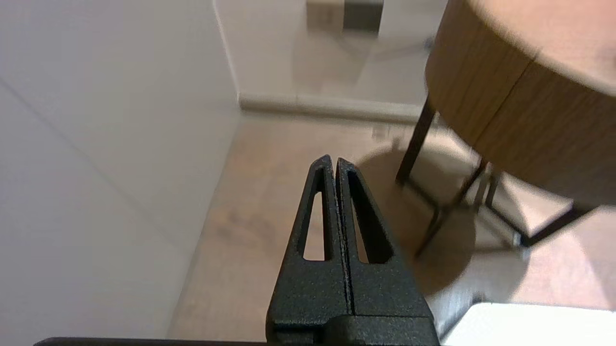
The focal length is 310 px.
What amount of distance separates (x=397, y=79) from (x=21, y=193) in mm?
885

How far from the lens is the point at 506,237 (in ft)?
3.00

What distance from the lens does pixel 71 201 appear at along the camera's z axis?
429 mm

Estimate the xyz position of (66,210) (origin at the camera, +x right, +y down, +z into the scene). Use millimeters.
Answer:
(-325, 45, 422)

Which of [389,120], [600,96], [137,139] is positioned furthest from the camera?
[389,120]

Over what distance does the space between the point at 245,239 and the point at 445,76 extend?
2.215 ft

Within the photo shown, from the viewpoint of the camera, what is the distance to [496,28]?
319 millimetres

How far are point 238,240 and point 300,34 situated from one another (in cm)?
60.2

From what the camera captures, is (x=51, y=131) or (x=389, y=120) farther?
(x=389, y=120)

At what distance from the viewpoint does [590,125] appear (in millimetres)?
306

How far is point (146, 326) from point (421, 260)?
2.317 feet

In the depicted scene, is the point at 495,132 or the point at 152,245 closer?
the point at 495,132

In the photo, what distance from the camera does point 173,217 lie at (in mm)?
739

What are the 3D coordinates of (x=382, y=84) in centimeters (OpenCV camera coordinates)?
(22.8, -28.3, 95.6)

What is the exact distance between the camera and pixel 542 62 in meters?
0.30

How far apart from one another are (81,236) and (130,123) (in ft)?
0.65

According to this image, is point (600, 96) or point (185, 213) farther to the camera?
point (185, 213)

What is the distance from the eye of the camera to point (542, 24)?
0.32 metres

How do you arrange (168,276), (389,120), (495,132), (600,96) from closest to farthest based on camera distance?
(600,96)
(495,132)
(168,276)
(389,120)

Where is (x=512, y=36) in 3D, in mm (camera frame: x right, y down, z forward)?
(204, -139, 309)

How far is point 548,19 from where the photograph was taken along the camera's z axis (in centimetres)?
32.9

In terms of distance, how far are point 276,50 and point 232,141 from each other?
0.35m

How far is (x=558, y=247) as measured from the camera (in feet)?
2.96
